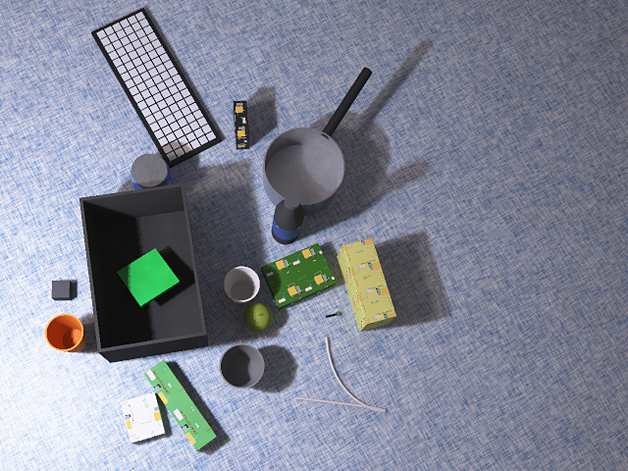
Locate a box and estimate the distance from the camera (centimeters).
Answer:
(298, 276), 183.6 centimeters

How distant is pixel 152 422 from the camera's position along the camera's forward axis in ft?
5.716

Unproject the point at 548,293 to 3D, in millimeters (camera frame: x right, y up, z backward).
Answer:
(505, -126, -1909)

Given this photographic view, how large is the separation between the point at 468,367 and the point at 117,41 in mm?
1036

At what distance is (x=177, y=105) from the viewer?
192.5cm

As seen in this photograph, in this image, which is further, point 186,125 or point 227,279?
point 186,125

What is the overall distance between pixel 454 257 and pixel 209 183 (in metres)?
0.552

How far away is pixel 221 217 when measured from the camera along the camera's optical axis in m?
1.886

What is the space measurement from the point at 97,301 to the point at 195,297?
0.225m

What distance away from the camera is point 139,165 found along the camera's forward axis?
5.892 feet

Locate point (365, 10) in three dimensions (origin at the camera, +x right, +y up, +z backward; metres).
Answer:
(0.119, 0.519, -2.040)

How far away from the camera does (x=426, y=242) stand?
191.3 centimetres

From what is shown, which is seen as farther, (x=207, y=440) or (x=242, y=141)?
(x=242, y=141)

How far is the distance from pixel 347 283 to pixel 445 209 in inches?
11.22

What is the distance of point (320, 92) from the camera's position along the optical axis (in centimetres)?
197.9

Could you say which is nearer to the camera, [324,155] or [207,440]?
[207,440]

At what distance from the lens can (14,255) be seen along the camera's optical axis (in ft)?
5.989

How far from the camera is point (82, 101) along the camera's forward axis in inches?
75.69
